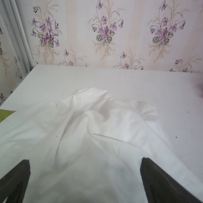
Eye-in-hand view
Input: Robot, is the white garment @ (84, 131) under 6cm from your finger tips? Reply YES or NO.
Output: NO
